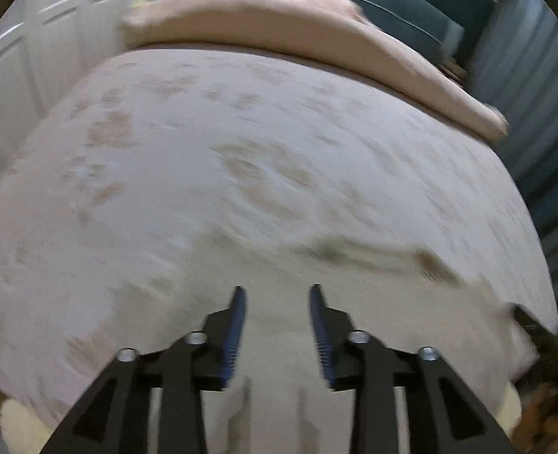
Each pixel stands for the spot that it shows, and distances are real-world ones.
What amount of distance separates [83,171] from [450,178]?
64.8 cm

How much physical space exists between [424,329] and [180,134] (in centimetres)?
38.1

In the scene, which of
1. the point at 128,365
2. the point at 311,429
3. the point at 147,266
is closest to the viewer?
the point at 128,365

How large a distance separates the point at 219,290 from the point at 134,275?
0.268 feet

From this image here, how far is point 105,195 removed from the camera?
214 mm

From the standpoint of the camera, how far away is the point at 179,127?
0.936 ft

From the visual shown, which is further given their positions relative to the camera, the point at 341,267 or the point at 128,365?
the point at 341,267

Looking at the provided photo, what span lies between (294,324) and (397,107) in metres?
0.620

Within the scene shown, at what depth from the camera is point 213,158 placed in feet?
0.863

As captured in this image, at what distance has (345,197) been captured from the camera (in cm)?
27.6

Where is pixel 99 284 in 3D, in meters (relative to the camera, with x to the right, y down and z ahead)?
(-0.167, 0.052, 0.167)

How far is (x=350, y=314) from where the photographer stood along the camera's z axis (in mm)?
201

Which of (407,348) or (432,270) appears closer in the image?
(407,348)

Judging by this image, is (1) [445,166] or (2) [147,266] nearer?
(2) [147,266]

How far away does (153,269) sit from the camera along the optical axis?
187 millimetres

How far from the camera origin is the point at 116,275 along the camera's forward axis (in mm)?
176

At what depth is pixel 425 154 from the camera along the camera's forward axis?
415mm

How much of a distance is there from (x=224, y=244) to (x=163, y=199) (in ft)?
0.275

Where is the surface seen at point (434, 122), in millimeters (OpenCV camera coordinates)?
(495, -337, 577)

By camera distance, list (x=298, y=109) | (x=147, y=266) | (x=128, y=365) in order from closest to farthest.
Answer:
(x=128, y=365), (x=147, y=266), (x=298, y=109)

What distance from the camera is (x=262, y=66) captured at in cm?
46.6

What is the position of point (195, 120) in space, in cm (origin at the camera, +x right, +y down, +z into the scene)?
(-11.9, -15.2, 29.5)

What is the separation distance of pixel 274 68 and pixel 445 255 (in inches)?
20.76
